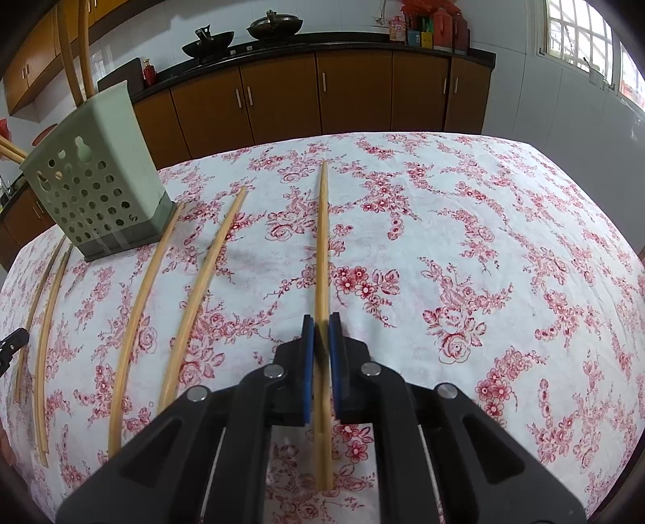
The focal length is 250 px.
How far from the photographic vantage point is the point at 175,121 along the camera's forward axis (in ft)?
3.29

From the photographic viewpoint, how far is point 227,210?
20.9cm

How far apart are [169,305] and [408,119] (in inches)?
61.49

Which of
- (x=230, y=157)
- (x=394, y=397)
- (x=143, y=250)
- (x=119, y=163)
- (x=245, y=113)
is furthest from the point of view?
(x=245, y=113)

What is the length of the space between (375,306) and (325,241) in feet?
0.20

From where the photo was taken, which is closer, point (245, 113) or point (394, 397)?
point (394, 397)

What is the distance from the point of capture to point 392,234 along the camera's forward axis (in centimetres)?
17.6

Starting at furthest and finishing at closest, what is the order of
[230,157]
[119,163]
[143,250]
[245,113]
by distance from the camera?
[245,113] → [230,157] → [143,250] → [119,163]

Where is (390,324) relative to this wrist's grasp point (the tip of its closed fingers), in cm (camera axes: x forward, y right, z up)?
(0.1, 3.7, 0.3)

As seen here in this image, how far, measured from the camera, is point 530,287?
0.437 ft

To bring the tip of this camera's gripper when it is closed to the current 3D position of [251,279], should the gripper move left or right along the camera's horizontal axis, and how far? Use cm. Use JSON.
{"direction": "left", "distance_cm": 4.7}

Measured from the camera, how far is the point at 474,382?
102mm

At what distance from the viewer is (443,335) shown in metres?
0.12

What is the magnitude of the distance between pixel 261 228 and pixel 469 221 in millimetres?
173

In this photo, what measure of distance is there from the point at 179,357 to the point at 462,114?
182.8 centimetres

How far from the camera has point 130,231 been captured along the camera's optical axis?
0.18 meters

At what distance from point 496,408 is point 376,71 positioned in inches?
57.04

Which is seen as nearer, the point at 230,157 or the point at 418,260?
the point at 418,260

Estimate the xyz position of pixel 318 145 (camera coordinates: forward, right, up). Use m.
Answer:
(0.284, -0.004, 0.146)

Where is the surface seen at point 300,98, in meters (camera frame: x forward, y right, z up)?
(1.086, -0.109, 0.856)

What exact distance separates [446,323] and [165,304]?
0.18 metres

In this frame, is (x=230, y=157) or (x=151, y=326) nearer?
(x=151, y=326)

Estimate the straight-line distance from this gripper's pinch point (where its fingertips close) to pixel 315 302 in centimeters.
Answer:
2.0

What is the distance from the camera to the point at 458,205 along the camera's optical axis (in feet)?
0.64

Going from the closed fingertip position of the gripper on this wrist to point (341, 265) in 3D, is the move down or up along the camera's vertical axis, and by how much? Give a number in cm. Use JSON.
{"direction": "up", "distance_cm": 3.5}

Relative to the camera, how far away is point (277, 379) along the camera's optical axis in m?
0.07

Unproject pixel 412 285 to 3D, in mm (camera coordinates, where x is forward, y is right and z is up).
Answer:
(145, 56, -14)
